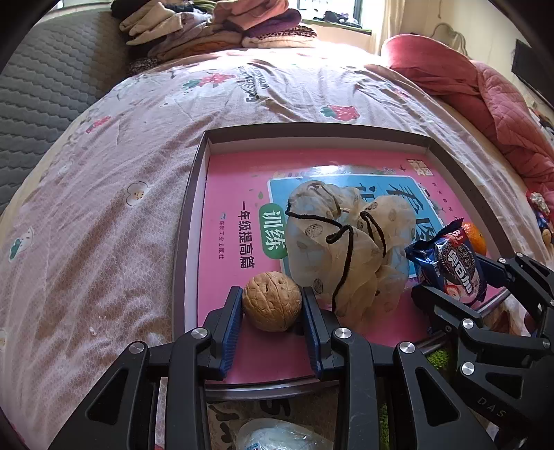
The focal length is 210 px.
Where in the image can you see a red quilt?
(485, 90)

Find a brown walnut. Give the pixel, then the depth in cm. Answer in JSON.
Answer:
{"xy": [272, 300], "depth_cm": 10.1}

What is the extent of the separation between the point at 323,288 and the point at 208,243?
91mm

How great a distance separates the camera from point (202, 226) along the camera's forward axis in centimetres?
16.2

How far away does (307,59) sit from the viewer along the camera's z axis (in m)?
0.471

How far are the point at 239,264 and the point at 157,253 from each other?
69 millimetres

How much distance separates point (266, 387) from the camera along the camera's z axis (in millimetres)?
93

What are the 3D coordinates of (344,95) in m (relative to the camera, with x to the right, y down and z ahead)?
(0.137, -0.275, 0.331)

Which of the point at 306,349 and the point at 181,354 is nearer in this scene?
the point at 181,354

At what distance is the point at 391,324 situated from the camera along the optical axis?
0.118 m

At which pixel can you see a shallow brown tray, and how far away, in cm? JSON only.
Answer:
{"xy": [189, 208], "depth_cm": 14.5}

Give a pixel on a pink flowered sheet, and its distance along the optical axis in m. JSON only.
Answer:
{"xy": [104, 194], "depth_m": 0.184}

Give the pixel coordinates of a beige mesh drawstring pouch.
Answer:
(343, 242)

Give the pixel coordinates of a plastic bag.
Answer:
(277, 434)

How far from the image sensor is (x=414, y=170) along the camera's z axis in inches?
8.33

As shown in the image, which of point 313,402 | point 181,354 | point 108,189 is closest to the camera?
point 181,354

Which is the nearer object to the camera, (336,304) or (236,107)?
(336,304)

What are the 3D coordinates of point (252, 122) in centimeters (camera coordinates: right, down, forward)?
(-2.9, -15.6, 25.9)

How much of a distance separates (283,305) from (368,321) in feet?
0.174

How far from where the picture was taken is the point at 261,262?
0.146 metres

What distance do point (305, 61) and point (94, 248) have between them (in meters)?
0.652

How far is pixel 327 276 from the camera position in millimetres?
101

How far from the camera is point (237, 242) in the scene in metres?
0.155
